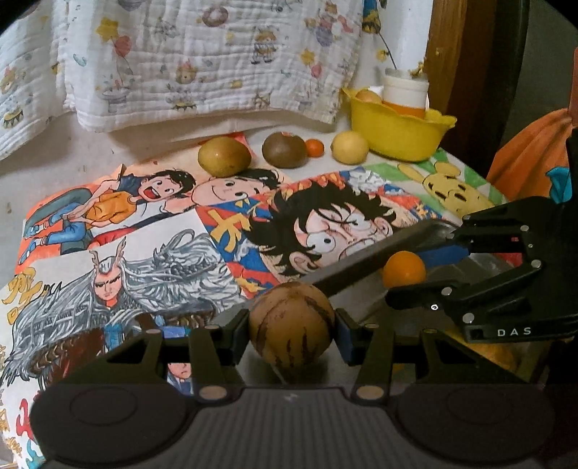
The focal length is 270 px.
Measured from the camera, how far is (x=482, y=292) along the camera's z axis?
0.403ft

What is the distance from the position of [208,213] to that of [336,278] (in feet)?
0.498

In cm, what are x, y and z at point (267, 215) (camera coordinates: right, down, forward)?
(-2.7, -3.8, 29.1)

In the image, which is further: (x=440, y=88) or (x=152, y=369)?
(x=440, y=88)

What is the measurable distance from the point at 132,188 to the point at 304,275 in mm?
269

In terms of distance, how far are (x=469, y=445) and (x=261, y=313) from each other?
11.1 cm

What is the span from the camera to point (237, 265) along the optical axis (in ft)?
0.764

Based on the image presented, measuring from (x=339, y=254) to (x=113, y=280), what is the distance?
214 mm

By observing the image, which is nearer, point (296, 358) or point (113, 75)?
point (296, 358)

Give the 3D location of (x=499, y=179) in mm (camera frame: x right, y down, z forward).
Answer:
(584, -200, 567)

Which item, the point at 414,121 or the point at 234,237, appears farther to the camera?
the point at 414,121

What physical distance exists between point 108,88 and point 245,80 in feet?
0.655

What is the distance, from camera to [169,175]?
342 mm

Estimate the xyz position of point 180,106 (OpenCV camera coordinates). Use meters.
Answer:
(-0.147, -0.188, 0.293)

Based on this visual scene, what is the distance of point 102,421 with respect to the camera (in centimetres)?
3.9

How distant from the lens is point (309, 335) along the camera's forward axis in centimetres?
12.5

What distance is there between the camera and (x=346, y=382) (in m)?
0.163

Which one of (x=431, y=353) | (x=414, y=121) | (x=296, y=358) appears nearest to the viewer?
(x=431, y=353)

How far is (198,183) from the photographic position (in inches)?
13.14

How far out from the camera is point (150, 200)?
299 mm

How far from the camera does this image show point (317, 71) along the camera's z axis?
1.221 feet

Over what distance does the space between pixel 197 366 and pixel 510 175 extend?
815 mm

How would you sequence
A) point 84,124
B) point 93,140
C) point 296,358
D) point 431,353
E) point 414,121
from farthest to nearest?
point 414,121 > point 93,140 > point 84,124 > point 296,358 > point 431,353
